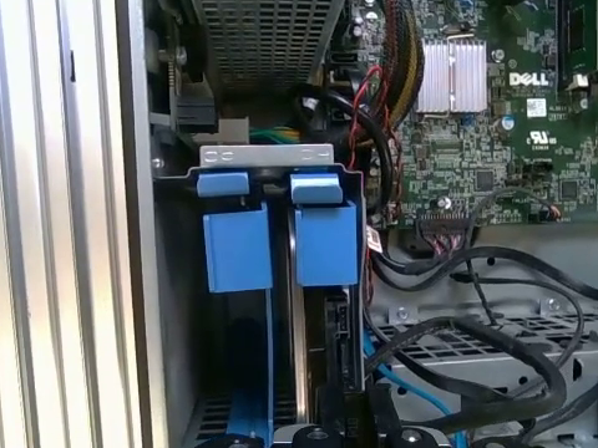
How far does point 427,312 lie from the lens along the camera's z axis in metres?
0.321

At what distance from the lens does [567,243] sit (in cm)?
33.0

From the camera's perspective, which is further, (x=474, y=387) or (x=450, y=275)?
(x=450, y=275)

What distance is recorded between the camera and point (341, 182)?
0.547ft

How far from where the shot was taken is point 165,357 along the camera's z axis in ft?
0.507

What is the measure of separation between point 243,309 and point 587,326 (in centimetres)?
20.4

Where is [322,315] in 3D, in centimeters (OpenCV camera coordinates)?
(0.8, 3.2, 17.0)

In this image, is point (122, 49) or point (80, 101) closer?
point (122, 49)

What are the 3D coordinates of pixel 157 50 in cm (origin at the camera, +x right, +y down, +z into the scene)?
(-4.7, -5.8, 17.0)

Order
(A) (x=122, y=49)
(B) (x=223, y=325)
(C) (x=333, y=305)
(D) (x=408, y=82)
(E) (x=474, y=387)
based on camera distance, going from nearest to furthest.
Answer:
(A) (x=122, y=49), (C) (x=333, y=305), (E) (x=474, y=387), (D) (x=408, y=82), (B) (x=223, y=325)

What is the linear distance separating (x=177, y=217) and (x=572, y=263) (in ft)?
0.917

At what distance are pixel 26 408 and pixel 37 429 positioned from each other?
1.5 cm

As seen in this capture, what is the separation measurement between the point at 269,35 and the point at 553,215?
22.0cm

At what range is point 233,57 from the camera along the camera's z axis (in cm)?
22.9

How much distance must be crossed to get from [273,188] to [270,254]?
2.3 centimetres

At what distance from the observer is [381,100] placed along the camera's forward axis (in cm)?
24.5

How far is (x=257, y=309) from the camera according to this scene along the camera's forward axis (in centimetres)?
29.8

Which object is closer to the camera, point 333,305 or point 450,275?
point 333,305

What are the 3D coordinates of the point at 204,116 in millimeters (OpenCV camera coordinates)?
(-34, -39, 182)

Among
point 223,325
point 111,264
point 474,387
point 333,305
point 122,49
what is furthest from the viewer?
point 111,264

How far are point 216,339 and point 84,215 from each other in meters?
0.115

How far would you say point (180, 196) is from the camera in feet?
0.553

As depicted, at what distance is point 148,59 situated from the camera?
15.4 cm
